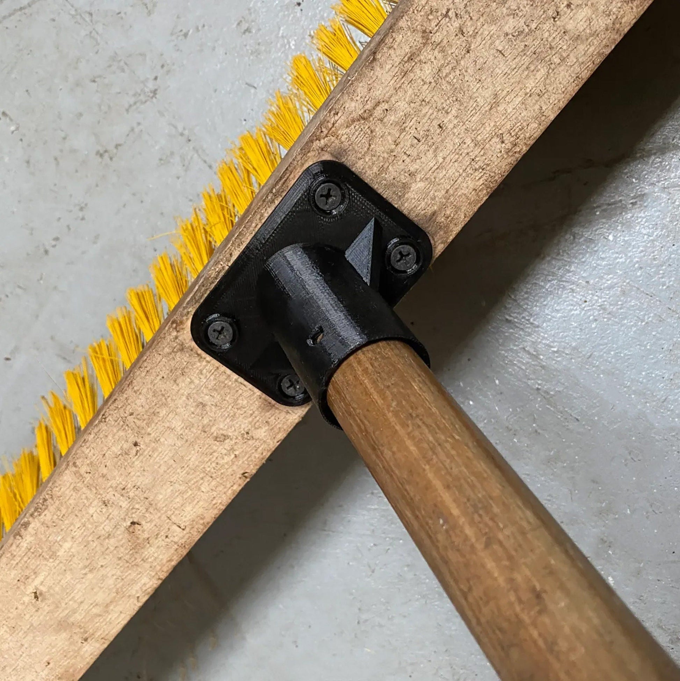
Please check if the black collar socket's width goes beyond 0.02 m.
Yes
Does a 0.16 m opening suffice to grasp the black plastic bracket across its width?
Yes
